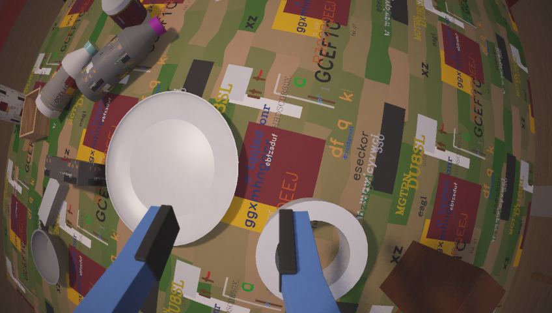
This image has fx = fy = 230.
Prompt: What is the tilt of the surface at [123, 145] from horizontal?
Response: 21 degrees

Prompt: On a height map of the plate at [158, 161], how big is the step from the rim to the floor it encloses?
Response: 1.7 cm

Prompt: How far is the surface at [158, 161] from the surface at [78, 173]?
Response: 11.2 cm

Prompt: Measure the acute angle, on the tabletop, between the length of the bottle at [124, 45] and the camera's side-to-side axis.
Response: 35 degrees

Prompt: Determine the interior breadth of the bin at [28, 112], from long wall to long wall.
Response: 6.2 cm

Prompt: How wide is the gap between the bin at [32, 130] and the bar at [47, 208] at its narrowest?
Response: 9.1 cm

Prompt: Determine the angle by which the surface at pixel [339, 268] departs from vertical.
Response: 0 degrees

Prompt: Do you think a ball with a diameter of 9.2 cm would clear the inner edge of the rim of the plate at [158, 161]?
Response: yes

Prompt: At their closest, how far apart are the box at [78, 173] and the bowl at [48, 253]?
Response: 10.5 cm

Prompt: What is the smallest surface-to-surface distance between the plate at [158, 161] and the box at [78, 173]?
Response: 0.9 cm

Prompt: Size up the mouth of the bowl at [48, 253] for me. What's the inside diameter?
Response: 9.3 cm

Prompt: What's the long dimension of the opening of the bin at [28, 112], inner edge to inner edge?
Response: 8.1 cm

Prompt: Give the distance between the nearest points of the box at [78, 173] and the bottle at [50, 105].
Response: 8.6 cm

